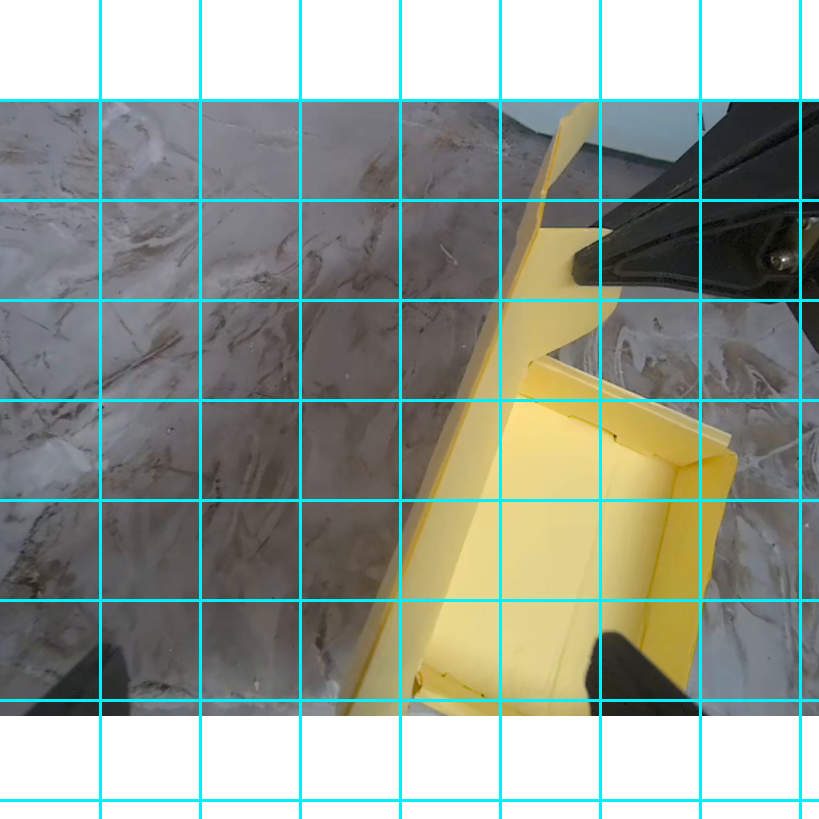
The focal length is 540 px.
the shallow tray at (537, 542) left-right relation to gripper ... right
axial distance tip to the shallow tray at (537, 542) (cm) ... 16
